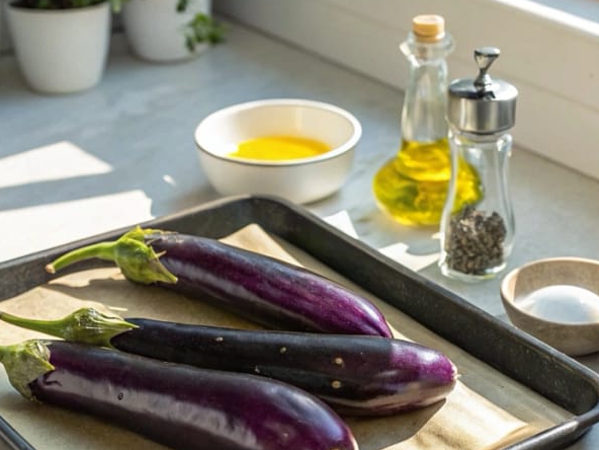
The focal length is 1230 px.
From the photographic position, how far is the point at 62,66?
62.3 inches

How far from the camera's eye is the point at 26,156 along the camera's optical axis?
143cm

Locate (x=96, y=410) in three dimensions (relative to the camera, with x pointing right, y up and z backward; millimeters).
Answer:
(-145, -133, -889)

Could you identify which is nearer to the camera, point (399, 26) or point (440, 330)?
point (440, 330)

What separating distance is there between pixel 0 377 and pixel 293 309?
0.76 ft

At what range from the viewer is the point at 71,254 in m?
1.07

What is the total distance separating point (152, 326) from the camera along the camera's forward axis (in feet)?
3.06

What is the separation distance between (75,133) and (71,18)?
17 cm

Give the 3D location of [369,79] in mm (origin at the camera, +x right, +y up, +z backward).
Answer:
(92, 190, -1607)

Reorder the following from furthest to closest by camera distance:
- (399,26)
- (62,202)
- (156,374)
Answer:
(399,26), (62,202), (156,374)

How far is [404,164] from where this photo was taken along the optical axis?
1.22 metres

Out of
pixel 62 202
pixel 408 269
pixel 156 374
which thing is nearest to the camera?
pixel 156 374

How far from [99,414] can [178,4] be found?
0.85m

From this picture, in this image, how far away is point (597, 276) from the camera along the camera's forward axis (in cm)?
105

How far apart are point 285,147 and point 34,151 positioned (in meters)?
0.31

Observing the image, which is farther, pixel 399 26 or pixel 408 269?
pixel 399 26

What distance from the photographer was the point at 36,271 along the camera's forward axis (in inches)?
43.2

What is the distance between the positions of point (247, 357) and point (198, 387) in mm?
63

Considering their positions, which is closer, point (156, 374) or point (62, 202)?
point (156, 374)

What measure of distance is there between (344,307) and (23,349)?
242 mm

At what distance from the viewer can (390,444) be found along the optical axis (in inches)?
34.2

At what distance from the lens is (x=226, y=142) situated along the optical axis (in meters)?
1.34

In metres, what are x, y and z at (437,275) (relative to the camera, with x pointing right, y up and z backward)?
(0.13, -0.05, -1.13)
